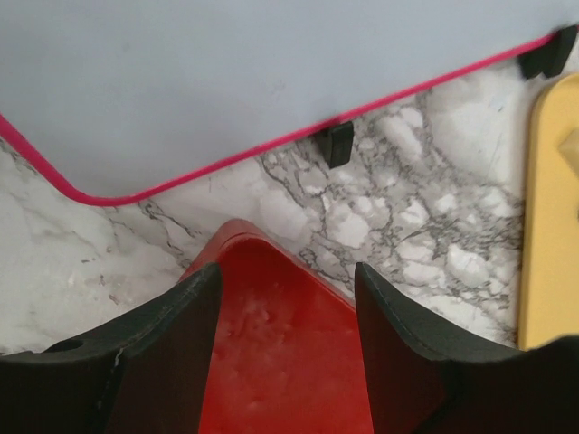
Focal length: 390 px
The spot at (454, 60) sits 0.21 metres from the camera.
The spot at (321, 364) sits 0.18 metres from the camera.
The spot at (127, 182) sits 0.19 metres from the camera.
